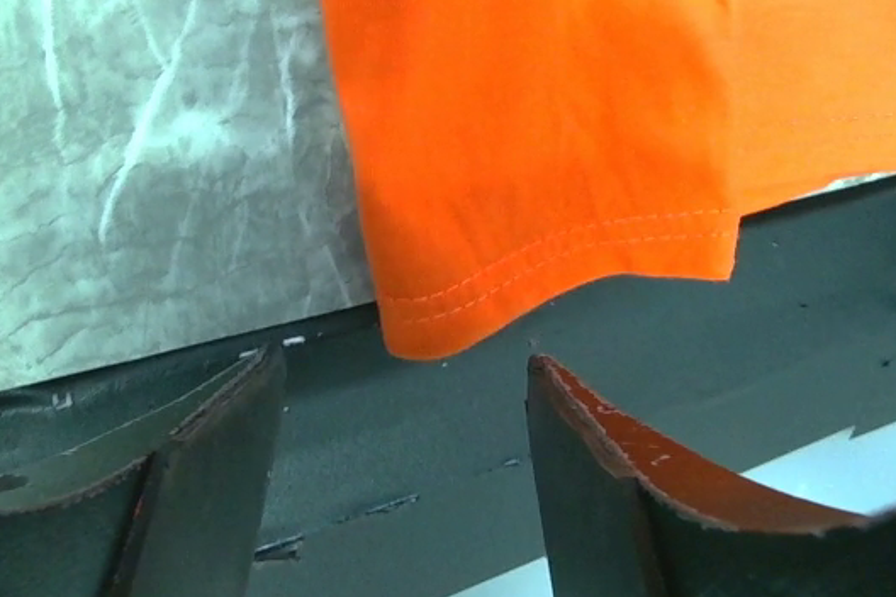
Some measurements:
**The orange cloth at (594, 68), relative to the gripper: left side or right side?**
Right.

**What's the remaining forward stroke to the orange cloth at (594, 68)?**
53mm.

